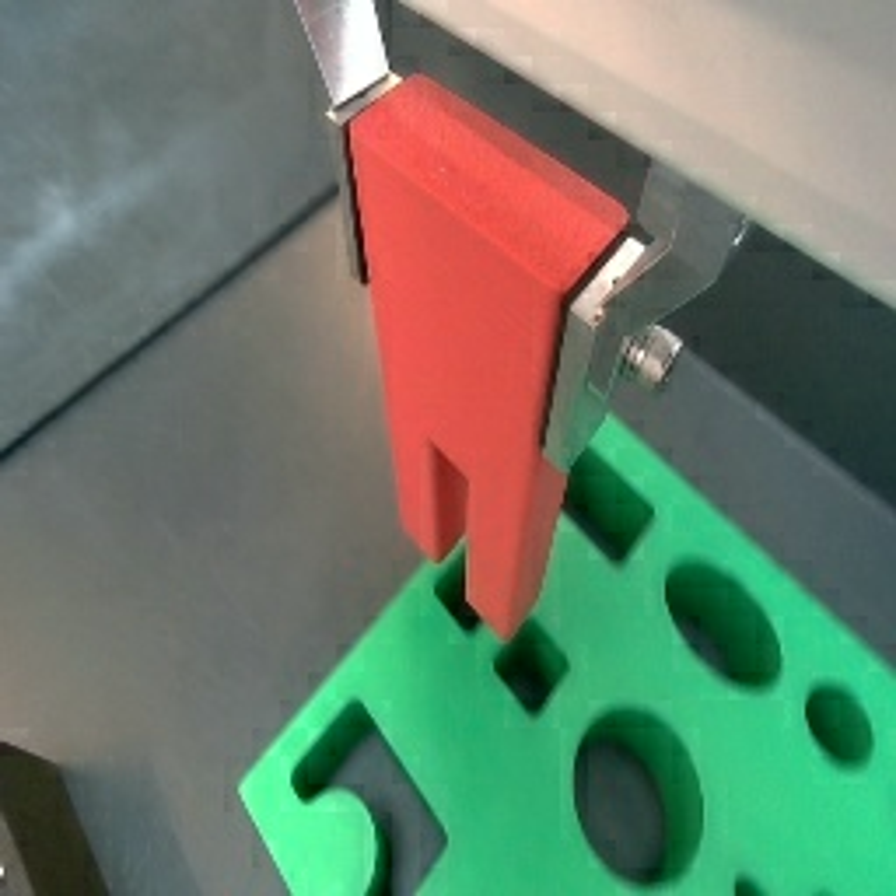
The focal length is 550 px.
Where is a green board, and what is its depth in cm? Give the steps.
Pixel: (764, 729)
Edges: (348, 657), (873, 657)
Span in the image = 873 - 348 = 525 px
Physical span: about 23.3 cm
Depth = focal length * physical span / span in the image = 550 * 23.3 / 525 = 24.4 cm
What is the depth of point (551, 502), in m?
0.162
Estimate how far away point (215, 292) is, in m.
0.424
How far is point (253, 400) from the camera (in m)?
0.376
